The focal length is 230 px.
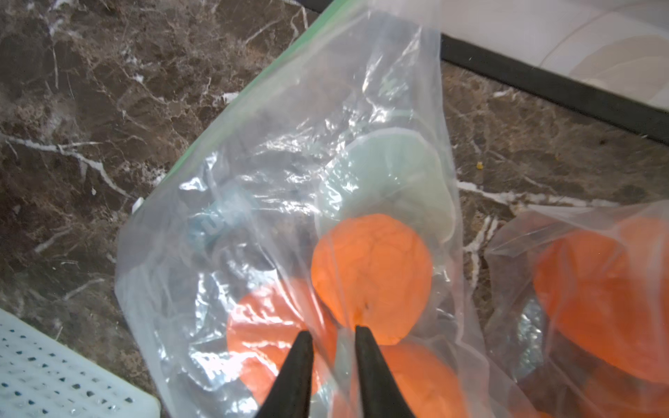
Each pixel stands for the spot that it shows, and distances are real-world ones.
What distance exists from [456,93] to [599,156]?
10.6cm

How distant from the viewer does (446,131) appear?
18.0cm

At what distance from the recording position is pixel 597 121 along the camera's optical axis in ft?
0.550

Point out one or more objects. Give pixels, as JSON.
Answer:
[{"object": "zip-top bag", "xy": [253, 181]}, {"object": "orange", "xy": [370, 275]}]

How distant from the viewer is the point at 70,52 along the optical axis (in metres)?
0.233

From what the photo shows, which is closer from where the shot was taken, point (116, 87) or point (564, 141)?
point (564, 141)

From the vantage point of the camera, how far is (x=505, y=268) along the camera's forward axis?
165mm

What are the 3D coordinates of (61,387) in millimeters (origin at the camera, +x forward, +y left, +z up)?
(191, 223, -137)

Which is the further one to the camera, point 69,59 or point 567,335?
point 69,59

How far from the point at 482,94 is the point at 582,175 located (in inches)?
3.44

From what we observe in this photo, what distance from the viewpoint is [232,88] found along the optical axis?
0.206 meters

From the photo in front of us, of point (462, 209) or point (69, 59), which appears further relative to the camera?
point (69, 59)

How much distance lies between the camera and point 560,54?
0.603 feet

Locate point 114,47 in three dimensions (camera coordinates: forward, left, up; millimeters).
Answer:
(227, 214, 146)

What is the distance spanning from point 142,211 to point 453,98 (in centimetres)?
27.3

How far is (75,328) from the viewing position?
0.201 meters

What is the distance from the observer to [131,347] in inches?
7.59

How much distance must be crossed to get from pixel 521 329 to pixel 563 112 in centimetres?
14.9
